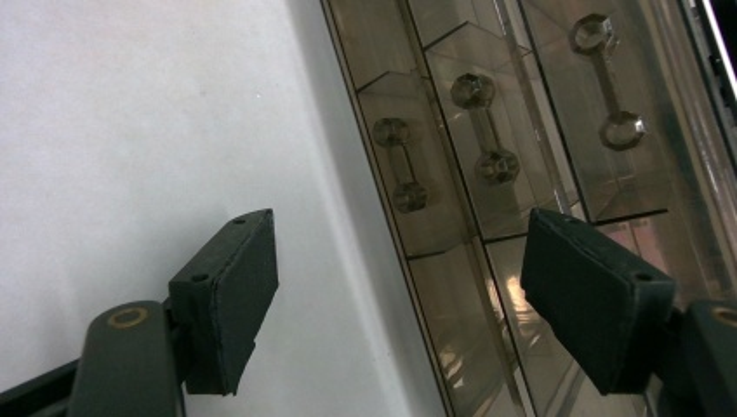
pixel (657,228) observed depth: 99 mm
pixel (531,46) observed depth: 110 mm
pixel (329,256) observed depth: 129 mm
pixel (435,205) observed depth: 140 mm
